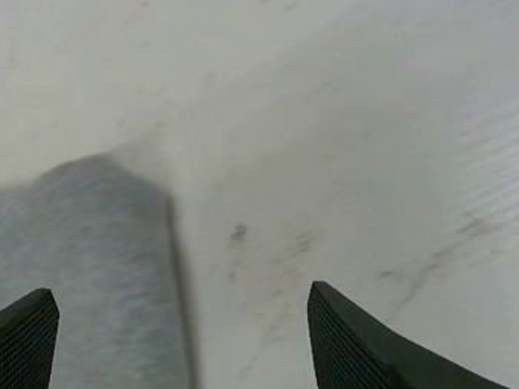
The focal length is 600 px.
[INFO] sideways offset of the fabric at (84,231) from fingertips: left by 56 mm
